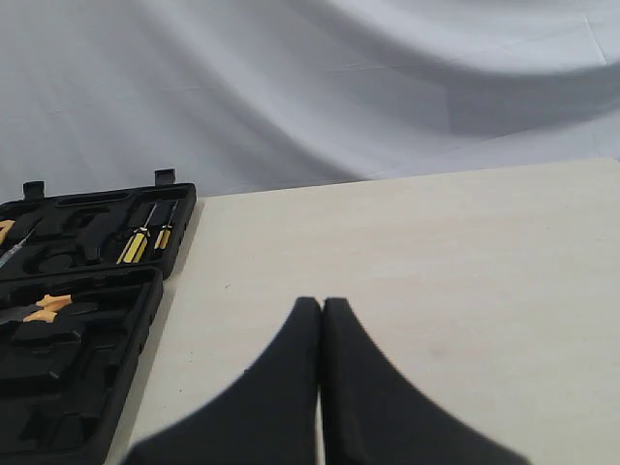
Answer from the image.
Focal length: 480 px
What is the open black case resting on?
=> A pale tabletop
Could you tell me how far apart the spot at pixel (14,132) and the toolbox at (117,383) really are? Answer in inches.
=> 34.8 inches
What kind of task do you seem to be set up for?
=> Handling tools from a case
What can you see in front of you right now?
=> I see a pale tabletop with an open black case of tools at its left side, a white cloth behind it, and dark gripper jaws at the bottom of the view.
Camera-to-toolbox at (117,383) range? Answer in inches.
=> 14.0 inches
